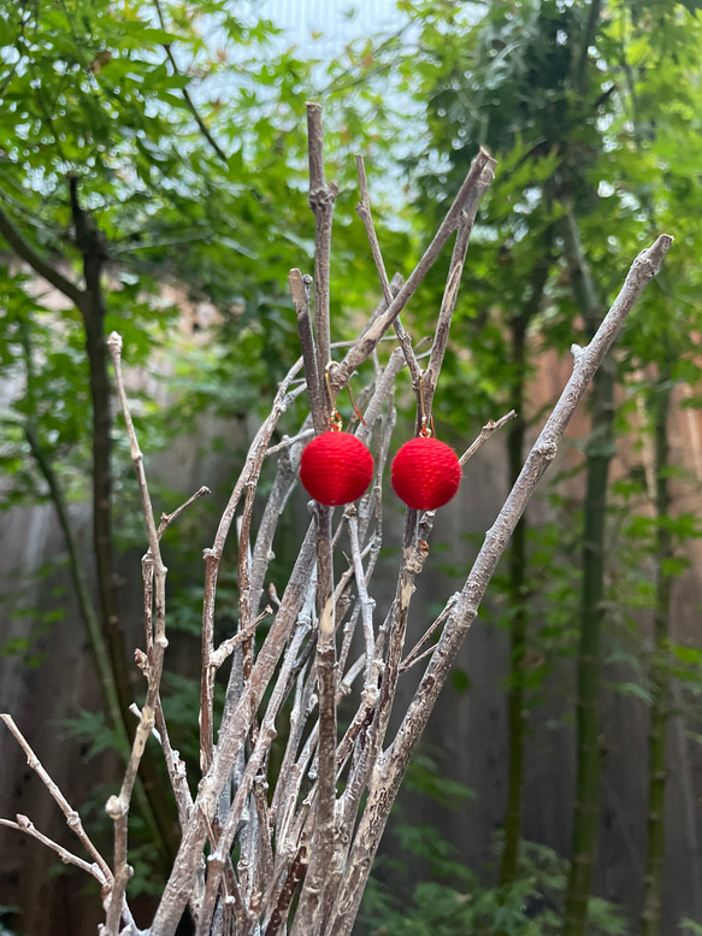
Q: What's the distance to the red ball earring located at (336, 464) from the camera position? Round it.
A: Approx. 0.26 meters
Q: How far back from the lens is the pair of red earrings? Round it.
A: Approx. 0.26 meters
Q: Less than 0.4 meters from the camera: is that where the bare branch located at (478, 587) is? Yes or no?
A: Yes
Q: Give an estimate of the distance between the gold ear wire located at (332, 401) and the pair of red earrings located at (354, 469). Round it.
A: Approx. 0.03 meters
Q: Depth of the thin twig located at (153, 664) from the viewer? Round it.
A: Approx. 0.26 meters
